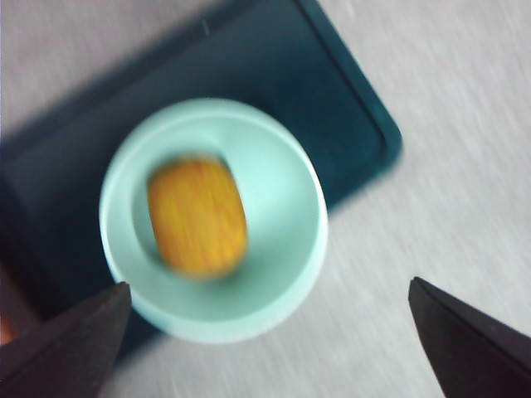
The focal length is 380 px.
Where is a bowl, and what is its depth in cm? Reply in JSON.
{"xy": [231, 308], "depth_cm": 22.3}
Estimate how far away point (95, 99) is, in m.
0.259
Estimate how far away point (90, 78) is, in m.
0.263
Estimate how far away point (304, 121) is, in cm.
27.4
